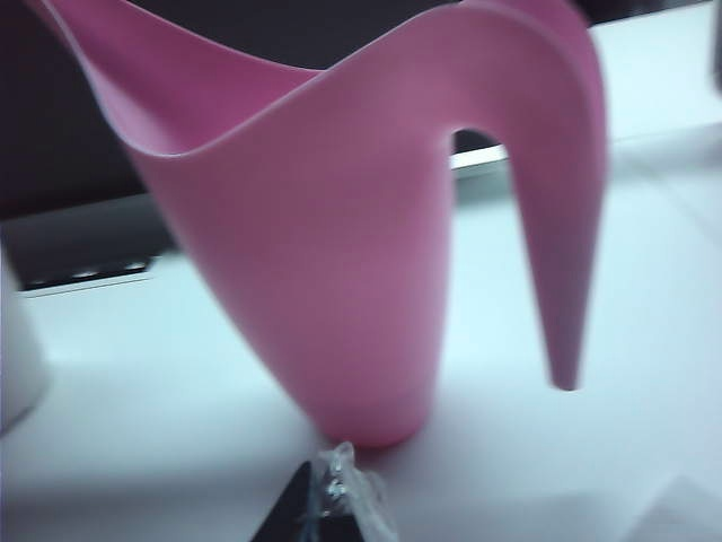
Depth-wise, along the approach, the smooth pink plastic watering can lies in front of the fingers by 0.099 meters.
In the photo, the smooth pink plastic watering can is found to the left of the gripper.
